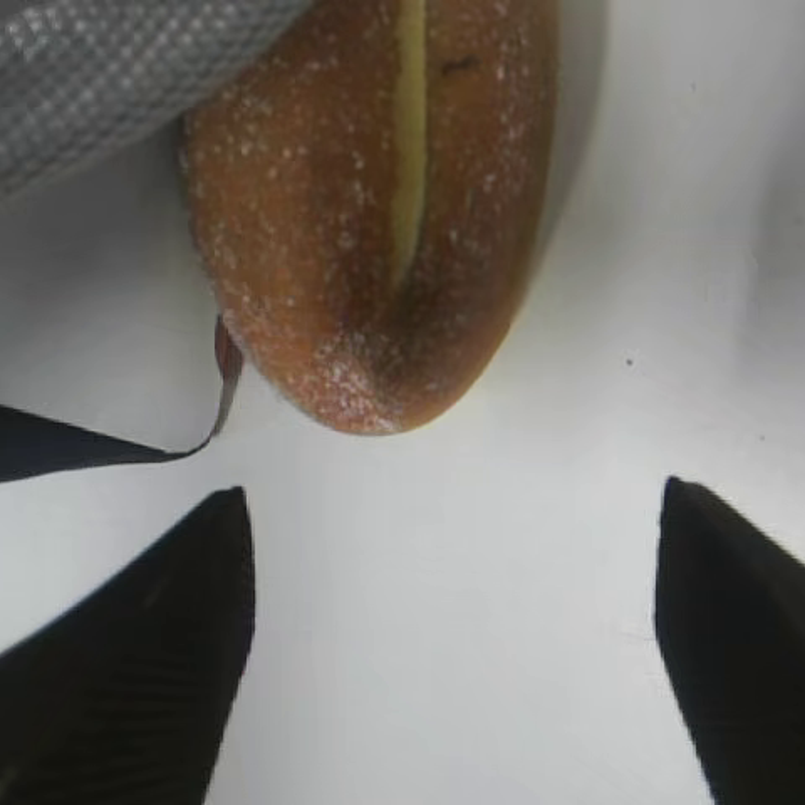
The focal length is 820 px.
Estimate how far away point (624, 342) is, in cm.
17.8
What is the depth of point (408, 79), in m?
0.126
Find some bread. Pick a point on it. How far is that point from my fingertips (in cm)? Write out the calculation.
Where the fingertips would meet: pixel (452, 544), depth ~ 12.1 cm
Bread: pixel (374, 202), depth ~ 13.1 cm
Ahead = object depth - fingertip depth = 13.1 - 12.1 = 1.0 cm
Right of the fingertips ~ -1.2 cm
Down from the fingertips ~ -5.3 cm
Distance = sqrt(ahead**2 + right**2 + down**2) = sqrt(1.0**2 + (-1.2)**2 + (-5.3)**2) = 5.5 cm
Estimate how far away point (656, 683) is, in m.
0.188
